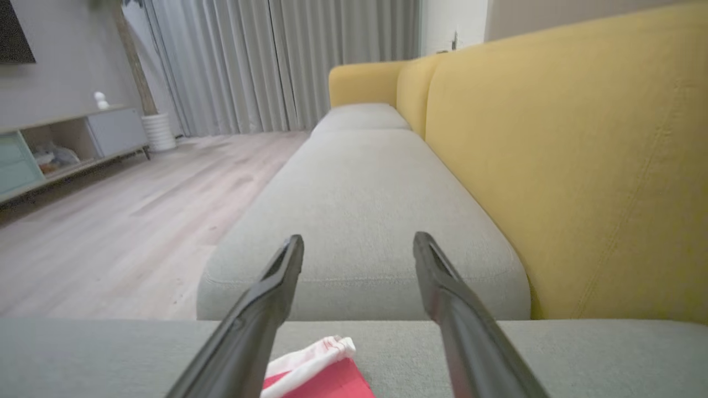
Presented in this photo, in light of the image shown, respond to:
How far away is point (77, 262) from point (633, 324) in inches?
66.71

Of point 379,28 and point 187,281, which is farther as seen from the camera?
point 379,28

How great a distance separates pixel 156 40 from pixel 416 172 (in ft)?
12.446

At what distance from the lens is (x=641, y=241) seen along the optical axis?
1.027ft

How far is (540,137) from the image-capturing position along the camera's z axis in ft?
1.428

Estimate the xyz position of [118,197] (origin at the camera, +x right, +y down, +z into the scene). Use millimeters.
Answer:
(-1539, -162, 1743)

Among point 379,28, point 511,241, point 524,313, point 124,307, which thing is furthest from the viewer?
point 379,28

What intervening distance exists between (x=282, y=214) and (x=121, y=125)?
100.25 inches

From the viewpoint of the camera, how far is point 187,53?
3.043 metres

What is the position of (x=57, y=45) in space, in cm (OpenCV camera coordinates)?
(-233.8, -139.7, 198.7)

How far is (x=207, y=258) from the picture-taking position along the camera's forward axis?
107.8 cm

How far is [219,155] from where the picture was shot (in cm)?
253.9

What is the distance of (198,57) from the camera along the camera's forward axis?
3063mm

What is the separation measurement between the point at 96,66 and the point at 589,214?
3555mm

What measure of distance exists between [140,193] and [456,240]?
209.0cm

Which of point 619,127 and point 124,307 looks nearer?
point 619,127

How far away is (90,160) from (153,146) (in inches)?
30.81

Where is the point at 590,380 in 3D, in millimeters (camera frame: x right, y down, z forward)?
(201, 135, 223)

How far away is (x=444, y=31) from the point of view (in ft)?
6.402

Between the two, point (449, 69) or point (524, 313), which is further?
point (449, 69)

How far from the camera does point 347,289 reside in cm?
41.8

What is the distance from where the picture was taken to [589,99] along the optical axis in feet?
1.118

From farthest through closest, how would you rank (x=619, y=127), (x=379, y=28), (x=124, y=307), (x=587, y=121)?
(x=379, y=28) → (x=124, y=307) → (x=587, y=121) → (x=619, y=127)
